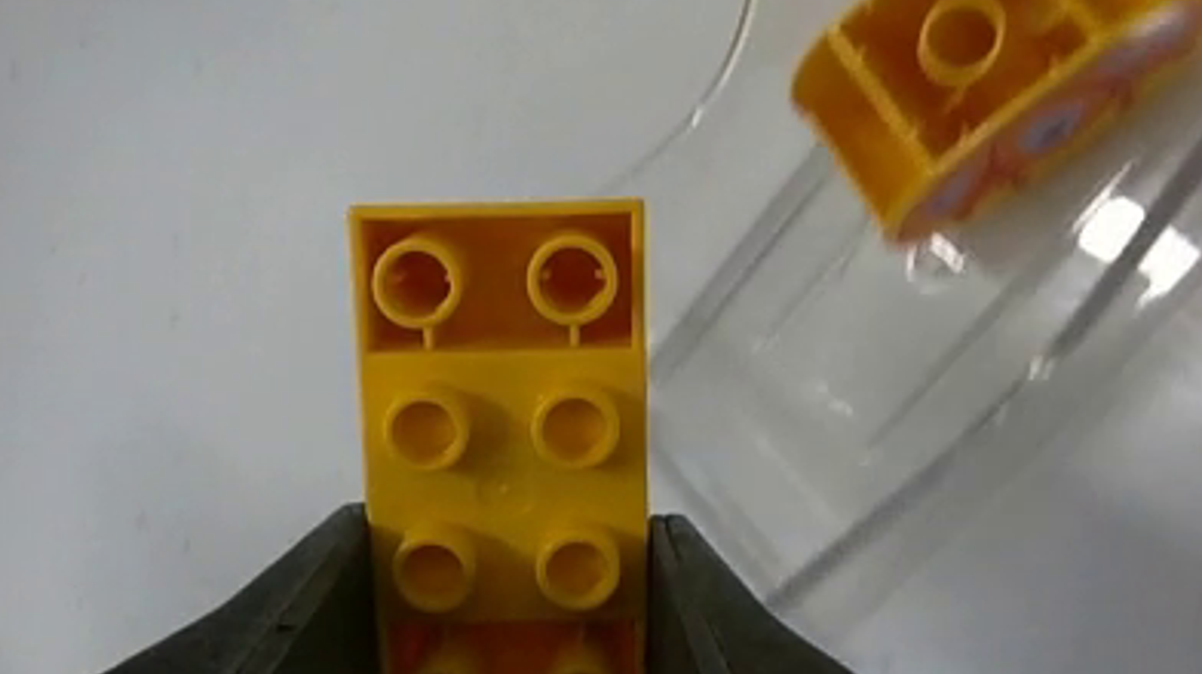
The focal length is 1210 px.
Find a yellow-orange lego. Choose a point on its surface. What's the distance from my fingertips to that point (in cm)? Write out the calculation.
Where the fingertips would meet: at (513, 538), depth ~ 14.9 cm
Yellow-orange lego: at (501, 470), depth ~ 13.3 cm
Forward = object depth - fingertip depth = 13.3 - 14.9 = -1.6 cm
Right of the fingertips ~ -0.1 cm
Down from the fingertips ~ -1.0 cm
Straight-line distance = sqrt(forward**2 + right**2 + down**2) = sqrt((-1.6)**2 + (-0.1)**2 + (-1.0)**2) = 1.9 cm
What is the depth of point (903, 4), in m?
0.19
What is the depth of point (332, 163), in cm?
34.0
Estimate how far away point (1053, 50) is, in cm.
18.1
